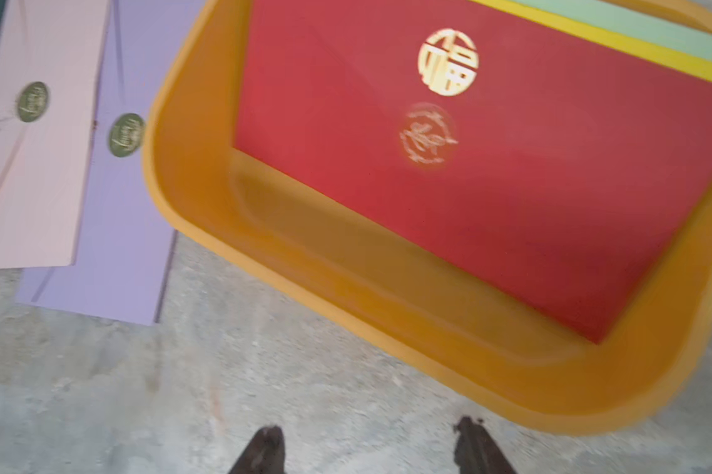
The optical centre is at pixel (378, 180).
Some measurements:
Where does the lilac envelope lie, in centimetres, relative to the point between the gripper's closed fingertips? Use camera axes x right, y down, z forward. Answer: [-16.2, -0.2, 17.0]
